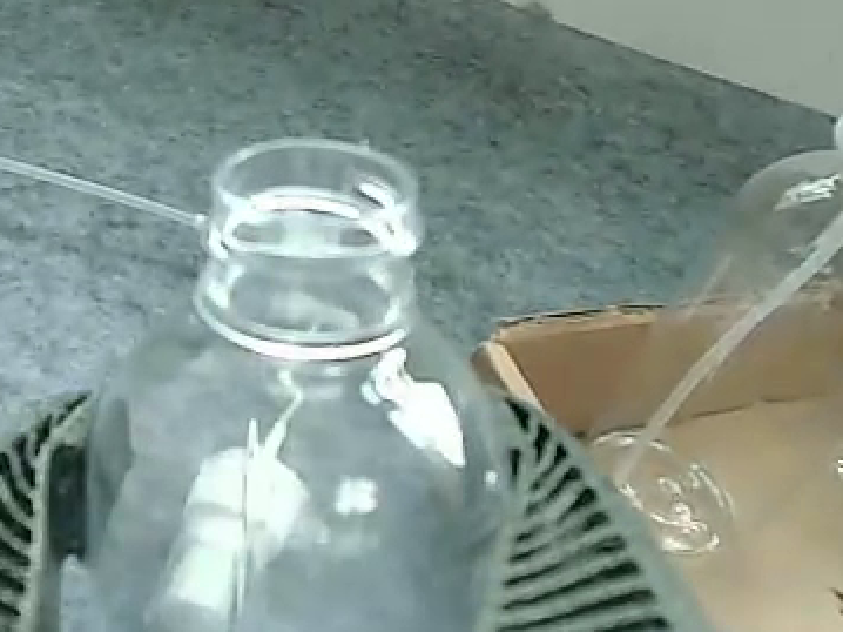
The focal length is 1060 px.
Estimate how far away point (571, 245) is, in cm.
32.3
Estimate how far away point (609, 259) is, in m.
0.322
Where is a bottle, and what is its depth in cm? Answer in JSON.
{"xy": [297, 480], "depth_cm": 10.2}
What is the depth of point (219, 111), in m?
0.339
